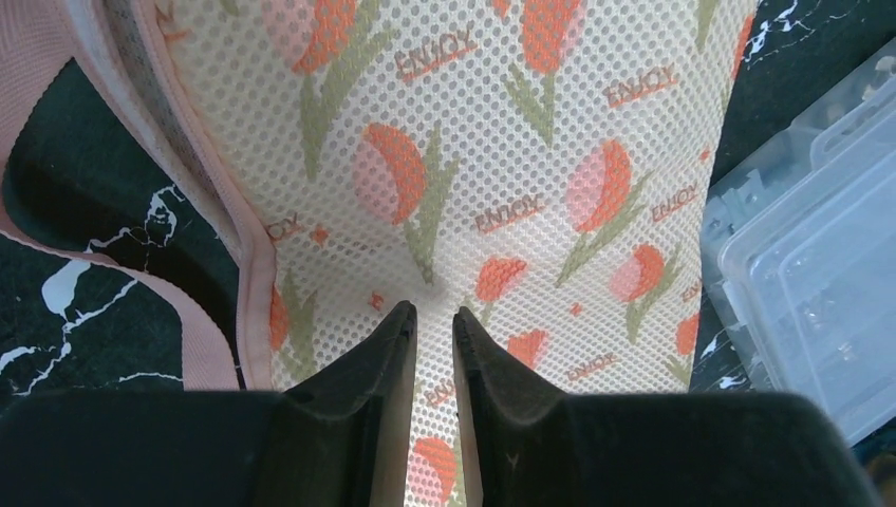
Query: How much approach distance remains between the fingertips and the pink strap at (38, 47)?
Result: That'd be 1.3 inches.
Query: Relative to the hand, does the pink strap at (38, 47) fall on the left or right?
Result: That's left.
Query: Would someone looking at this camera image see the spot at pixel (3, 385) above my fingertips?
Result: No.
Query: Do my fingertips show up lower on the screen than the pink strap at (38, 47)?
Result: Yes.
